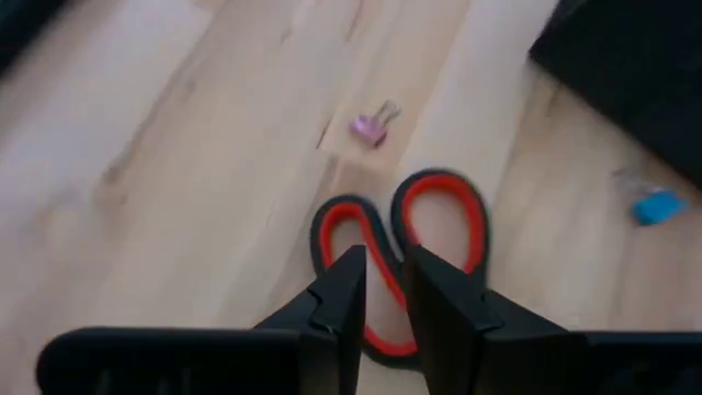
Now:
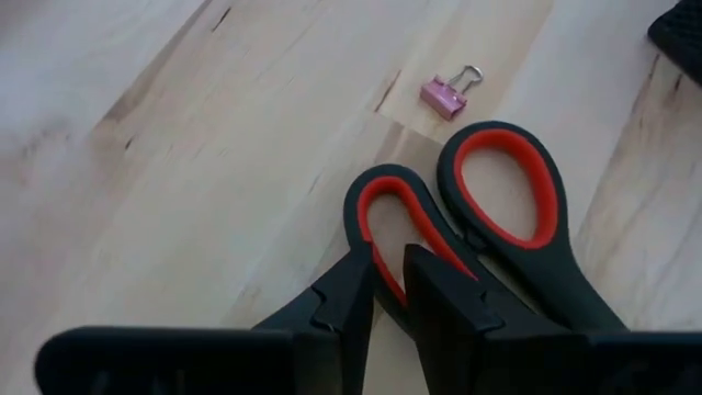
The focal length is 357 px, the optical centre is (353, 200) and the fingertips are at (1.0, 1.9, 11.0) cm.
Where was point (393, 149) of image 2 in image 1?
[332, 177]
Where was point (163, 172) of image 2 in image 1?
[153, 219]
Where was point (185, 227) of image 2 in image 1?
[173, 263]
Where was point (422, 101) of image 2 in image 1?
[352, 134]
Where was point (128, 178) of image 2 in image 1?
[126, 227]
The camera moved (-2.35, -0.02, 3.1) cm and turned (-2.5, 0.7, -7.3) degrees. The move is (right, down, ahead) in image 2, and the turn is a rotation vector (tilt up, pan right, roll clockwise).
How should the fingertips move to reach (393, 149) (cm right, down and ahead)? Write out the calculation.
Same point in image 1: (332, 177)
Lens distortion: small
Without the rotation = (332, 177) rotated by (2.5, -0.7, 7.3) degrees = (332, 159)
Disparity in x = 332 - 393 = -61 px
Pixels from centre = 332 - 353 = -21 px
Depth = (focal length * move right - pixels from centre * move ahead) / disparity = (357 * (-2.35) - (-21) * 3.1) / (-61) = (-838.95 - (-65.1)) / (-61) = -773.85 / (-61) = 12.7 cm
Right of the camera = (x - centre x) * depth / focal length = (393 - 353) * 12.7 / 357 = 1.4 cm
Down from the camera = (y - centre y) * depth / focal length = (149 - 200) * 12.7 / 357 = -1.8 cm
From the fingertips = (right, down, depth) - fingertips = (1.4, -1.8, 12.7) - (1.0, 1.9, 11.0) = (0.4, -3.7, 1.7) cm
Between the fingers? no
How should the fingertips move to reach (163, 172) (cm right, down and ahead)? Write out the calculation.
Same point in image 1: (153, 219)
Lens distortion: small
Without the rotation = (153, 219) rotated by (2.5, -0.7, 7.3) degrees = (147, 178)
Disparity in x = 147 - 163 = -16 px
Pixels from centre = 147 - 353 = -206 px
Depth = (focal length * move right - pixels from centre * move ahead) / disparity = (357 * (-2.35) - (-206) * 3.1) / (-16) = (-838.95 - (-638.6)) / (-16) = -200.35 / (-16) = 12.5 cm
Right of the camera = (x - centre x) * depth / focal length = (163 - 353) * 12.5 / 357 = -6.7 cm
Down from the camera = (y - centre y) * depth / focal length = (172 - 200) * 12.5 / 357 = -1.0 cm
From the fingertips = (right, down, depth) - fingertips = (-6.7, -1.0, 12.5) - (1.0, 1.9, 11.0) = (-7.7, -2.9, 1.5) cm
Between the fingers? no
